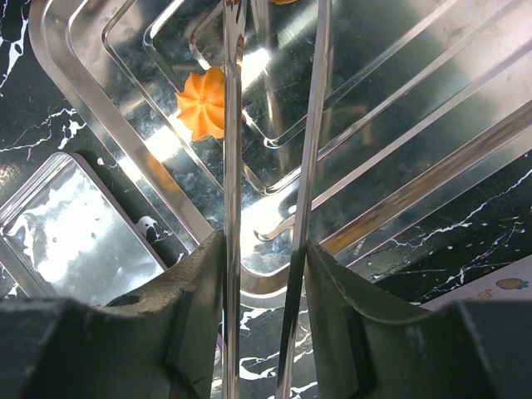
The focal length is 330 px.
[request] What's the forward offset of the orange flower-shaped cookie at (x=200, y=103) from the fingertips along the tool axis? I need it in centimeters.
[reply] That'd be 9.1 cm.
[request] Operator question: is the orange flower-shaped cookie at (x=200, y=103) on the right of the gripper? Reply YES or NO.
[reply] NO
